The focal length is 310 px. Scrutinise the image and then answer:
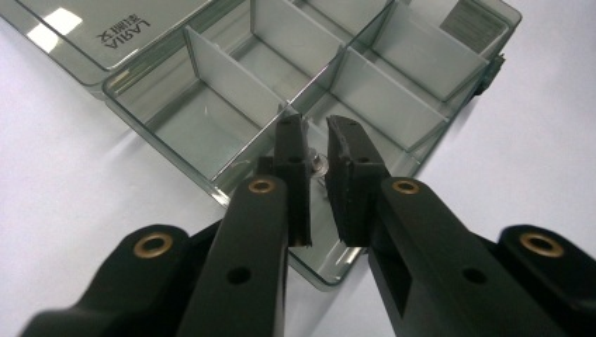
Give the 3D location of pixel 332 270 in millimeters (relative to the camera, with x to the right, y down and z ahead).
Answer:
(18, 53, 158)

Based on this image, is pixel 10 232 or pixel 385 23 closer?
pixel 10 232

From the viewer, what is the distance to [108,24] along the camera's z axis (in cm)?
16.6

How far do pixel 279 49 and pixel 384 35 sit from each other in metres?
0.068

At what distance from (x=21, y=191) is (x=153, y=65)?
0.296 feet

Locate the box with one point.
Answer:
(309, 98)

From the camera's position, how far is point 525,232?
64 millimetres

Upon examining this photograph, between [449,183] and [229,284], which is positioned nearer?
[229,284]

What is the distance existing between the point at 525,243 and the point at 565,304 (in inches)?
0.55

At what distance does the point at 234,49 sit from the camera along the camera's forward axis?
0.193 metres

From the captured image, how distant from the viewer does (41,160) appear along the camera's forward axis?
15.5cm

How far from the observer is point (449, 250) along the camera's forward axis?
0.189 feet

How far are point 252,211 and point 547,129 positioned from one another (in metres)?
0.234

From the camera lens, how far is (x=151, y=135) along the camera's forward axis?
12.5cm

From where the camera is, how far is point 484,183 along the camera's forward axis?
0.188 m

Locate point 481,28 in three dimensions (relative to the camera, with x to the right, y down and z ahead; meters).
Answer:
(0.119, -0.091, 0.196)

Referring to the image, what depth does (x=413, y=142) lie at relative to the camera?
175mm
